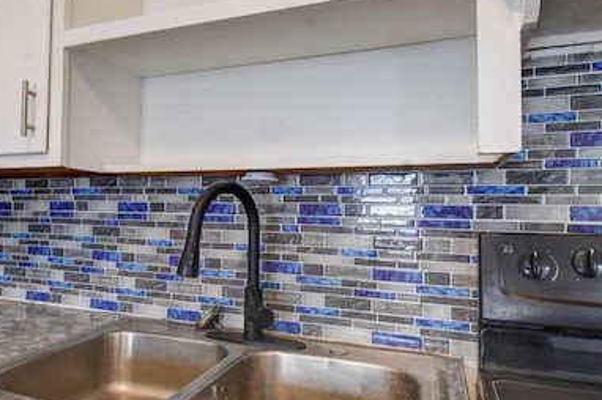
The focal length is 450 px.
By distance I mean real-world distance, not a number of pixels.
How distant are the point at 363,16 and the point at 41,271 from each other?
119 cm

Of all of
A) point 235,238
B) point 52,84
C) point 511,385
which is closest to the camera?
point 511,385

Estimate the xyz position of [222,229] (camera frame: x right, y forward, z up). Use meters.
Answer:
(-0.21, 1.16, -0.08)

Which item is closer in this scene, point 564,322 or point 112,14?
point 564,322

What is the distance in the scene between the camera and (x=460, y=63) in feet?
3.35

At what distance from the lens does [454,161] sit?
0.83 meters

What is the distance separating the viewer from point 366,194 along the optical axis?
3.49 feet

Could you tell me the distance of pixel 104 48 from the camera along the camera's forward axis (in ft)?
3.25

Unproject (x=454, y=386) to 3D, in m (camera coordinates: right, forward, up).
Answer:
(0.26, 0.84, -0.33)

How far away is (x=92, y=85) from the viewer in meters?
1.06

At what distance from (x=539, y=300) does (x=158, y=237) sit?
89 cm

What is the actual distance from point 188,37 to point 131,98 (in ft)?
1.15

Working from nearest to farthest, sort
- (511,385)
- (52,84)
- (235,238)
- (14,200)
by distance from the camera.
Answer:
1. (511,385)
2. (52,84)
3. (235,238)
4. (14,200)

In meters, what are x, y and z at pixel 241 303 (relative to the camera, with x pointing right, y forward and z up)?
(-0.16, 1.14, -0.26)

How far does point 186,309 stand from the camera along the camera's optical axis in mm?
1183

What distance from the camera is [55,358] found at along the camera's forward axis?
0.93 metres

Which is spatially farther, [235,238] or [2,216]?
[2,216]

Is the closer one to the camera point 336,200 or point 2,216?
point 336,200

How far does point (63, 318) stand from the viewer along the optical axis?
1.18 metres

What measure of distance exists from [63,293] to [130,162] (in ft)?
1.59

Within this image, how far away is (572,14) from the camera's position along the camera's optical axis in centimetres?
88

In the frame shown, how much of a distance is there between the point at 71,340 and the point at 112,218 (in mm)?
379

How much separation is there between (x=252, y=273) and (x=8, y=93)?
0.72 m
